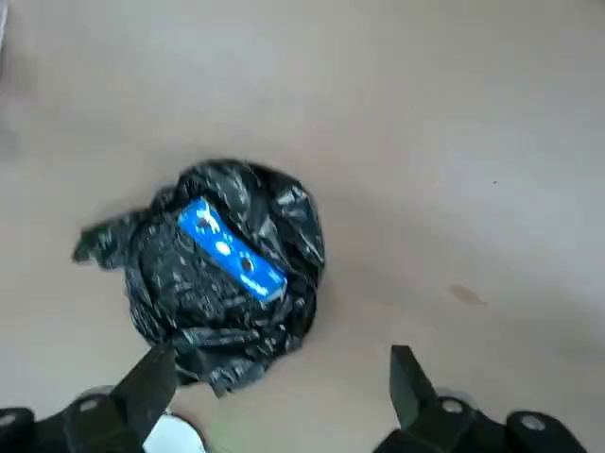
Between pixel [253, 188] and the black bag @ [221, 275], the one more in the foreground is pixel [253, 188].
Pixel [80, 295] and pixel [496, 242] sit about 71 cm from each other.
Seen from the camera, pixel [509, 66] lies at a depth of 52 cm.
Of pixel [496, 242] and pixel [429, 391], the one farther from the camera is pixel [496, 242].
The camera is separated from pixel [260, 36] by 52 cm.
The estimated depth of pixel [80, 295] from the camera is 63 cm.
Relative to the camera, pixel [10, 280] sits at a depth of 63 cm.
